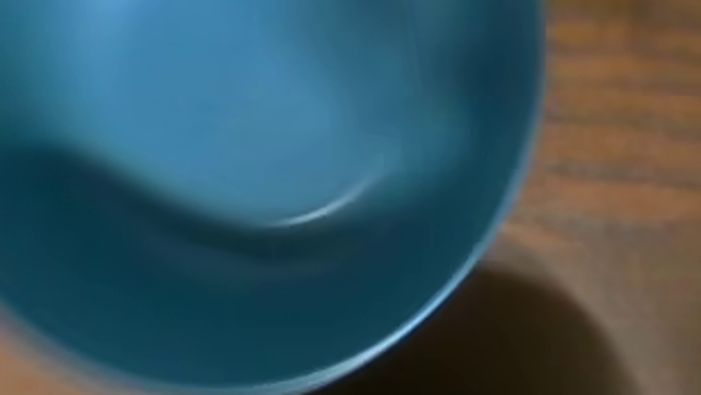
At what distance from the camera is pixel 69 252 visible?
0.223 meters

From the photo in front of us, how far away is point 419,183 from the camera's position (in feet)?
0.762

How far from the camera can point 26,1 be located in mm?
229

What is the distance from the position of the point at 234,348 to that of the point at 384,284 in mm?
47

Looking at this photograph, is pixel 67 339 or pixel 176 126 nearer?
pixel 67 339

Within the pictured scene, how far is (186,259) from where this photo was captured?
24.0 cm

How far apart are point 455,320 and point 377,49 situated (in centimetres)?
9.0

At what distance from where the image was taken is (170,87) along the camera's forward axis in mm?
247

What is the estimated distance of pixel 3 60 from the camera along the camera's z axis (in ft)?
0.740

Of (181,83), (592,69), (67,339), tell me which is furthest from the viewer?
(181,83)

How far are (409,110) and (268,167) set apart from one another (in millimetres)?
49

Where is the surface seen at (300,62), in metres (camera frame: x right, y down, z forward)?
(-0.016, -0.043, 0.239)

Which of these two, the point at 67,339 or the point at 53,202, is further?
the point at 53,202

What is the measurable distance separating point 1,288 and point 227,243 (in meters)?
0.070

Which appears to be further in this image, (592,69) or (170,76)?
(170,76)

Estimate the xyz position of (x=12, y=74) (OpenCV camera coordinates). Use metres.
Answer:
(-0.100, -0.037, 0.229)

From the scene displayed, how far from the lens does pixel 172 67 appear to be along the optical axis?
0.246 meters

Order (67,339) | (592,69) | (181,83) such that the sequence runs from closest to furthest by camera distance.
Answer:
1. (67,339)
2. (592,69)
3. (181,83)

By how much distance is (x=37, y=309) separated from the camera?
0.198 meters

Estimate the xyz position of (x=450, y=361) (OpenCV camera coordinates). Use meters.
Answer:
(0.032, 0.053, 0.236)

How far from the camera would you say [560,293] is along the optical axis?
22.8cm

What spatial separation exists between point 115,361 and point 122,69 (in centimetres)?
10.2

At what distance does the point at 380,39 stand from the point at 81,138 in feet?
0.332
